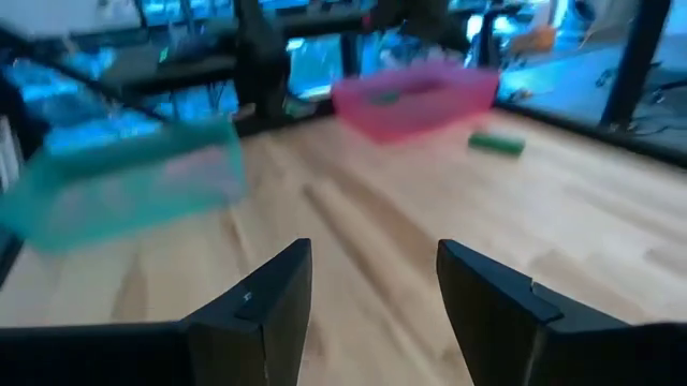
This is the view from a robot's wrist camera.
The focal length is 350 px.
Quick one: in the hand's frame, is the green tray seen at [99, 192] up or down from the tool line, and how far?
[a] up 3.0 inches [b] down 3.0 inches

[b] down 3.0 inches

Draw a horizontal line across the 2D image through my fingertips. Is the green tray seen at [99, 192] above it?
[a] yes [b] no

[a] yes

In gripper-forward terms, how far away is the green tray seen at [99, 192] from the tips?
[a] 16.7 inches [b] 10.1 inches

[b] 10.1 inches

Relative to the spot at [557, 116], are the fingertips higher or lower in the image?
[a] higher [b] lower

[b] lower

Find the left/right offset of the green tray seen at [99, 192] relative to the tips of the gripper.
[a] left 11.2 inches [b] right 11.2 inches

[a] left 11.2 inches

